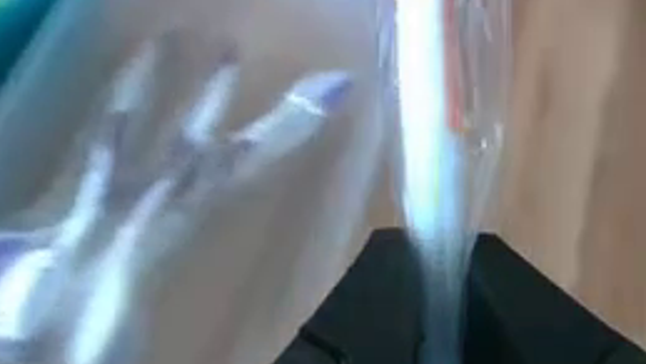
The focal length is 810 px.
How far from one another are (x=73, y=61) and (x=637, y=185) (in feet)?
0.916

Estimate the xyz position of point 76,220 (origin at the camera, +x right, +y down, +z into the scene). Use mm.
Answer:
(-76, 12, 254)

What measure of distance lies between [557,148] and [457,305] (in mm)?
331

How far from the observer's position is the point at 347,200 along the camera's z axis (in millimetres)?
355

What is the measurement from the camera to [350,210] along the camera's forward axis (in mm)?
353

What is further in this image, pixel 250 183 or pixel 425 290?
pixel 250 183

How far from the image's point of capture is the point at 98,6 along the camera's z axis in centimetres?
31.5

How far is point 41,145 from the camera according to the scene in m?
0.283

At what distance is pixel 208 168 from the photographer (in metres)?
0.303

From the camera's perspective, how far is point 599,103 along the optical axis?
424mm

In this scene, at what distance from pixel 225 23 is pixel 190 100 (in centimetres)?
4.4

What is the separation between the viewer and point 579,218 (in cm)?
39.1

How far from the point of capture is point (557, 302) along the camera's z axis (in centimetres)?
8.3

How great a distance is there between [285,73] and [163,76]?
0.178ft

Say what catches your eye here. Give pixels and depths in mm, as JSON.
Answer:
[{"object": "wrapped pink-red toothbrush", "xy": [435, 63], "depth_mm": 100}]

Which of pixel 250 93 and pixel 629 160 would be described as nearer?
pixel 250 93

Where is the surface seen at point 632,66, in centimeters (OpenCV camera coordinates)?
(17.4, -6.5, 44.3)

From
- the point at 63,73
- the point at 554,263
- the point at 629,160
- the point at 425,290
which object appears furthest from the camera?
the point at 629,160
